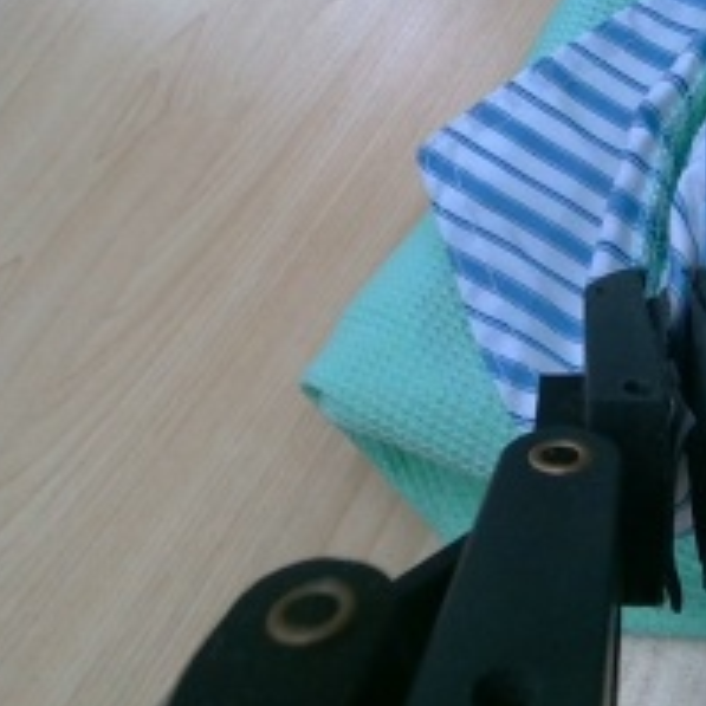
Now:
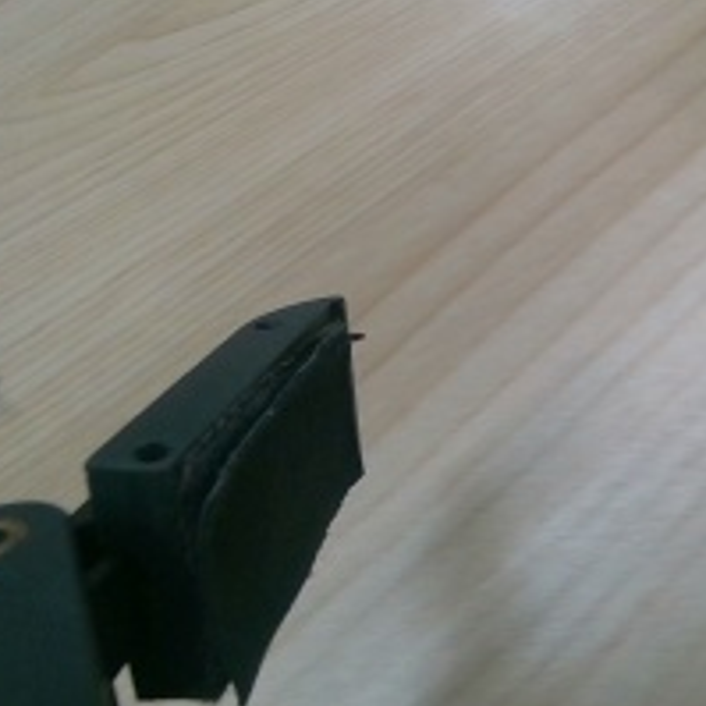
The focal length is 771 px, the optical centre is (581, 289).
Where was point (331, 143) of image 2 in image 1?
[86, 678]
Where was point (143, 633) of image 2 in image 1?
on the gripper
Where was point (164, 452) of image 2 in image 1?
on the gripper
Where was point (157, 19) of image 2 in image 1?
out of view
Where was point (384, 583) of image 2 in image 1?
out of view
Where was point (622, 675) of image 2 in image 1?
out of view
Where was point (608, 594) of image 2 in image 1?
out of view
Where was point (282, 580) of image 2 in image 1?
on the gripper
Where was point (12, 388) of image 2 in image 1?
out of view
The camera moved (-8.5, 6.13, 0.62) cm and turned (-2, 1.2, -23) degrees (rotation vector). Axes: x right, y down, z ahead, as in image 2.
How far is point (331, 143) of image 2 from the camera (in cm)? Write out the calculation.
Same point in image 1: (86, 678)
Lens distortion: too large to triangulate
Depth ≈ 16.4 cm
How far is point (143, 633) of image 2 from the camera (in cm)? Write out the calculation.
Same point in image 1: it moves with the camera, so can't triangulate
Depth ≈ 6.6 cm
